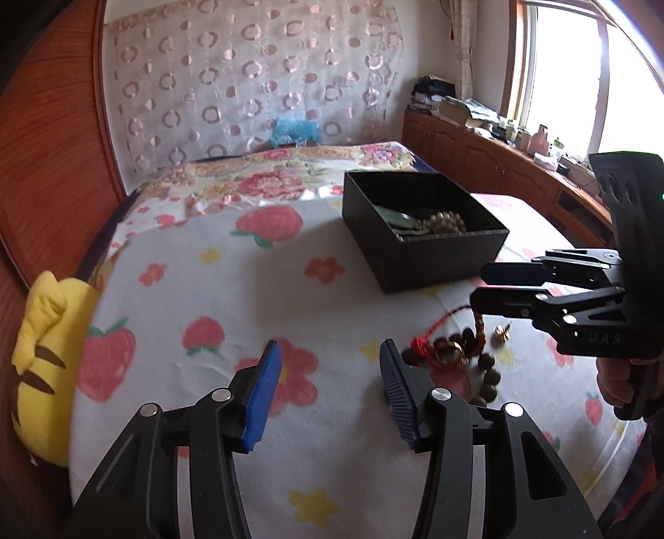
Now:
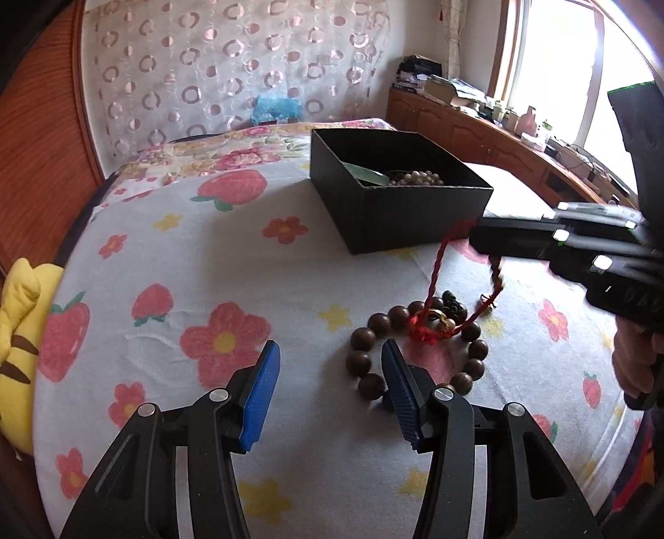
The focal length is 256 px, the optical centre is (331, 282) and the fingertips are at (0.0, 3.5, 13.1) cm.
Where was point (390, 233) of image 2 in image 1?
[419, 276]
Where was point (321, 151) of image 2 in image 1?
[354, 194]
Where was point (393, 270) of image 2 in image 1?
[421, 309]
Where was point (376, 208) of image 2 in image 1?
[409, 257]
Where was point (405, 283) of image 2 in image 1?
[431, 320]
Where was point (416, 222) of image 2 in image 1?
[441, 266]
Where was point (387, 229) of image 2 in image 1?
[417, 272]
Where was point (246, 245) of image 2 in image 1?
[289, 284]
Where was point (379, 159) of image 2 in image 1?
[405, 199]
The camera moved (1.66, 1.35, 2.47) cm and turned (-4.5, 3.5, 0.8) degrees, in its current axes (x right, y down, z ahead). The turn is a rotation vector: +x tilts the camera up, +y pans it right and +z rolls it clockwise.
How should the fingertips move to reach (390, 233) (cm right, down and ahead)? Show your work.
Same point in image 1: (419, 276)
Lens distortion: small
With the camera's turn undone = (419, 276) rotated by (4.5, -3.5, -0.8) degrees = (402, 255)
Parallax in y = 255 - 233 = 22 px
Pixels from centre = 255 - 282 = -27 px
Depth = (focal length * move down - pixels from centre * move ahead) / parallax = (256 * 1.35 - (-27) * 2.47) / 22 = (345.6 - (-66.69)) / 22 = 412.29 / 22 = 18.7 cm
Right of the camera = (x - centre x) * depth / focal length = (390 - 331) * 18.7 / 256 = 4.3 cm
Down from the camera = (y - centre y) * depth / focal length = (233 - 282) * 18.7 / 256 = -3.6 cm
From the fingertips = (right, down, depth) - fingertips = (4.3, -3.6, 18.7) - (0.0, 3.5, 13.1) = (4.3, -7.1, 5.6) cm
Would the fingertips close on that exact spot? no
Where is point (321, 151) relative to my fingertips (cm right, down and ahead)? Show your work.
Same point in image 1: (354, 194)
Lens distortion: too large to triangulate
Estimated depth ≈ 20.0 cm
Right of the camera ≈ -0.9 cm
Down from the camera ≈ -11.2 cm
From the fingertips = (right, down, depth) - fingertips = (-0.9, -11.2, 20.0) - (0.0, 3.5, 13.1) = (-0.9, -14.7, 6.9) cm
Would the fingertips close on that exact spot? no
